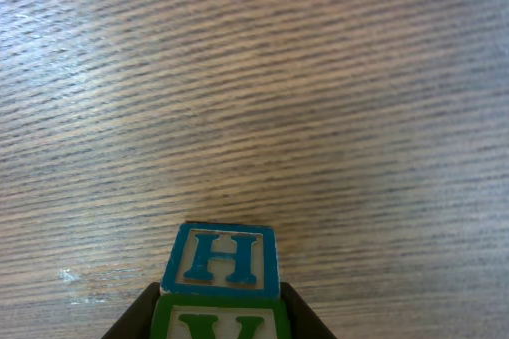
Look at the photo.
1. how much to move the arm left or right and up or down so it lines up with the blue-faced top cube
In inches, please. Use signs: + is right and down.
[0.1, -0.6]
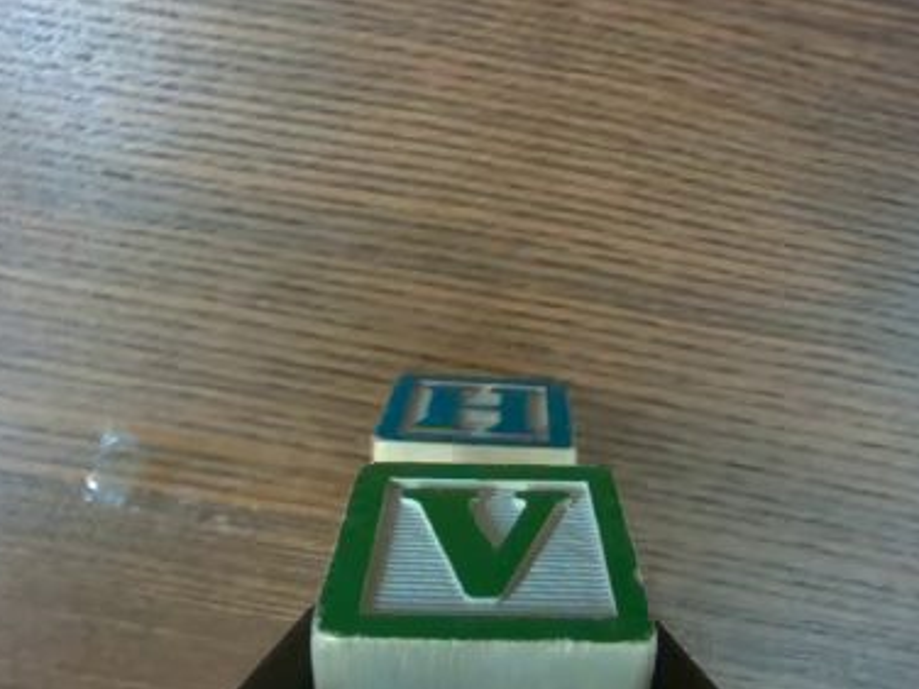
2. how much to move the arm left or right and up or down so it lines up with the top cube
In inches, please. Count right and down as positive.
[-0.1, -0.6]
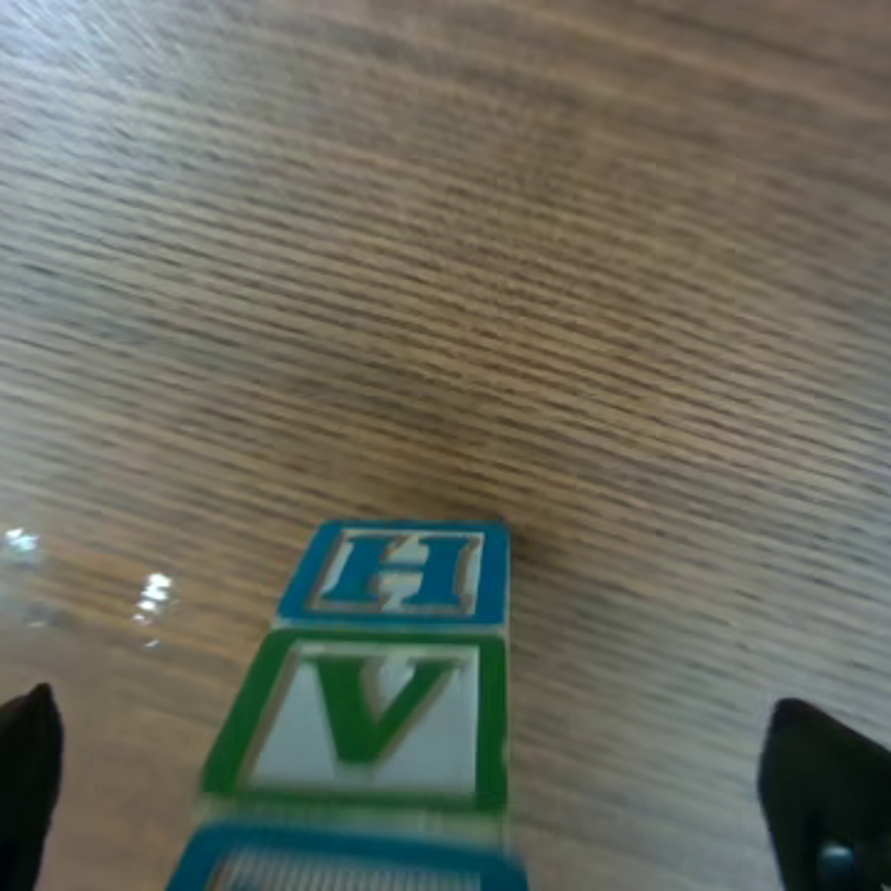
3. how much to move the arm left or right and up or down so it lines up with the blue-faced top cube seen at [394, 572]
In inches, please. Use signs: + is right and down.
[-0.1, -0.3]
